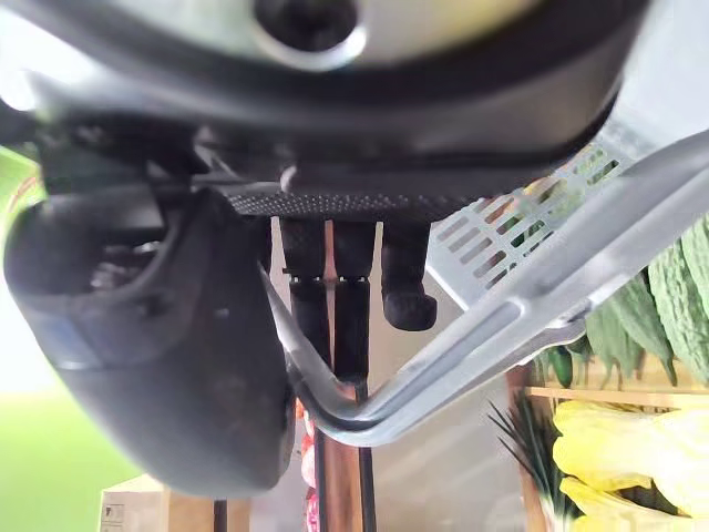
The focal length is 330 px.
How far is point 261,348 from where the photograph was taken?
0.067 m

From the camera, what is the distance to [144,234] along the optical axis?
0.046 metres

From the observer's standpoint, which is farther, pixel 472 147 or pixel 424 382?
pixel 424 382

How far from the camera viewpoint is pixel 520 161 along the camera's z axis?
5.6 centimetres

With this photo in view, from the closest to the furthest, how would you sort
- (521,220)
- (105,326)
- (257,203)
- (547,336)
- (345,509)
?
(105,326)
(257,203)
(547,336)
(521,220)
(345,509)

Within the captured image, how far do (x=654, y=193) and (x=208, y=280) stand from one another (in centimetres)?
9.0

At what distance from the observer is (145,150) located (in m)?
0.046

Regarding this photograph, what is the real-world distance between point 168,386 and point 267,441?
0.108ft

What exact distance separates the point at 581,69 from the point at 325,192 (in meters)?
0.043

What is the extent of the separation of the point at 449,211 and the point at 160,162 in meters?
0.062

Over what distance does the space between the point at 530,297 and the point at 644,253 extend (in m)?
0.027

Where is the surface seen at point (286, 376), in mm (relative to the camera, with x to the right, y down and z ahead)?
(-18, 26, 83)

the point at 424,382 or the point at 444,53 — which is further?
the point at 424,382

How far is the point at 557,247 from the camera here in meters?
0.082

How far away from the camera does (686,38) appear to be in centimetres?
19.8

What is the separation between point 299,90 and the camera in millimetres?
43

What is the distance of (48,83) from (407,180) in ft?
0.165

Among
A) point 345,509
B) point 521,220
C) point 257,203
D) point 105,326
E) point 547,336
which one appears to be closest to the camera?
point 105,326

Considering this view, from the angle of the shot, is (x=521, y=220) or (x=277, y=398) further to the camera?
(x=521, y=220)

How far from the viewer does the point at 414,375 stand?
9.4 cm

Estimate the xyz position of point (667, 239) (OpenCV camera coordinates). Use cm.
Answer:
(7.2, -0.7, 7.8)

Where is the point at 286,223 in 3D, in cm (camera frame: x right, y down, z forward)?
(-2.9, -1.8, 13.0)

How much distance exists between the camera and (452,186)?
6.2cm
